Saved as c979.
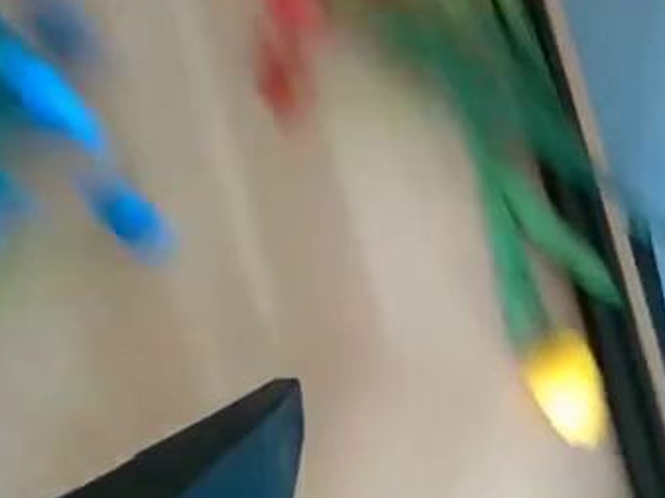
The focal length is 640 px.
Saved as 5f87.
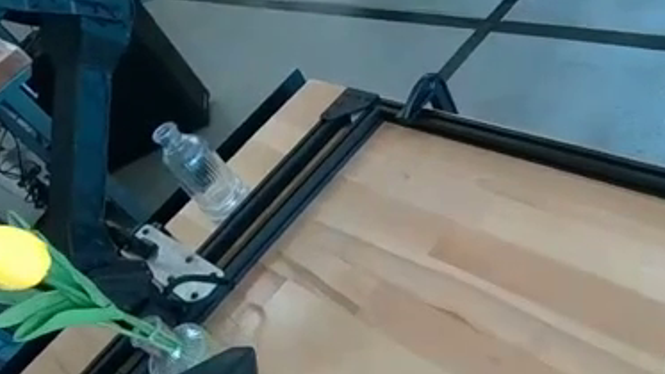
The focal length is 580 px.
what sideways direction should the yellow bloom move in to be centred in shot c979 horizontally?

Left

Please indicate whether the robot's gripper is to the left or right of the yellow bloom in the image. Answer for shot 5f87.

Right

